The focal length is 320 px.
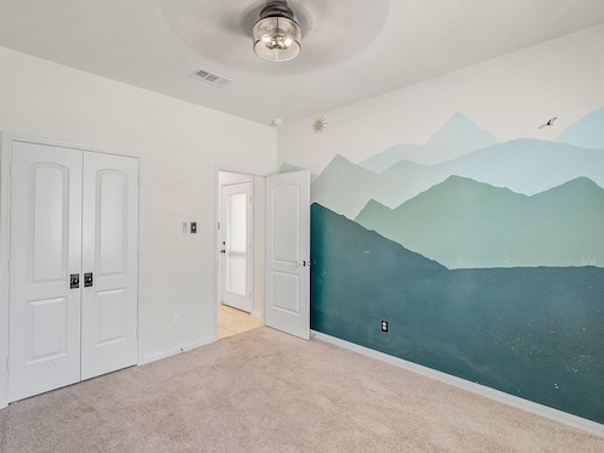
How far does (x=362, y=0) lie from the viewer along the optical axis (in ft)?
6.62

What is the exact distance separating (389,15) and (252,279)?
3.90 metres

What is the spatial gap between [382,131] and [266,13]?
6.24 ft

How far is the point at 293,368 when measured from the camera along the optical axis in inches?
128

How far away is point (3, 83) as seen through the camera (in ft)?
8.12

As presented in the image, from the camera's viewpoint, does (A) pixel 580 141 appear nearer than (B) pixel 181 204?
Yes

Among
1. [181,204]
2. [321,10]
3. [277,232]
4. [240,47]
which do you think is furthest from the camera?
[277,232]

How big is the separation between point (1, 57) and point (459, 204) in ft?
13.1

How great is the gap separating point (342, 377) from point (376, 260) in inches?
49.0

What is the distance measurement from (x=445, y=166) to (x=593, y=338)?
1.69 meters

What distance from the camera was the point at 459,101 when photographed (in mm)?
3009

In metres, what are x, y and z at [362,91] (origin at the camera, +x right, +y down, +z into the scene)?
(0.63, -1.41, 3.43)

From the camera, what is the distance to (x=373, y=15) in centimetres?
216

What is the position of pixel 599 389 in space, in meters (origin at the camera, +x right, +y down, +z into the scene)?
(2.08, 1.14, 2.36)

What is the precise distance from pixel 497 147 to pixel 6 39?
3972 mm

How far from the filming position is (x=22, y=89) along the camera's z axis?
256cm

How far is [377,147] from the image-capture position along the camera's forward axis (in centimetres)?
357

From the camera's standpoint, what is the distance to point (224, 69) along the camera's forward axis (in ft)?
9.40

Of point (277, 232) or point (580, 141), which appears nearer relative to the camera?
point (580, 141)

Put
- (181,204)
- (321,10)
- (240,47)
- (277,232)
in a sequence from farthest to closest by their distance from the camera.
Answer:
(277,232), (181,204), (240,47), (321,10)

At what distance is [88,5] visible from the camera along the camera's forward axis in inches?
79.5

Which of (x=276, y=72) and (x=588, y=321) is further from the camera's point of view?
(x=276, y=72)

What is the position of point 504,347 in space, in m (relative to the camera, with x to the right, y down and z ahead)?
(1.67, 1.00, 2.74)
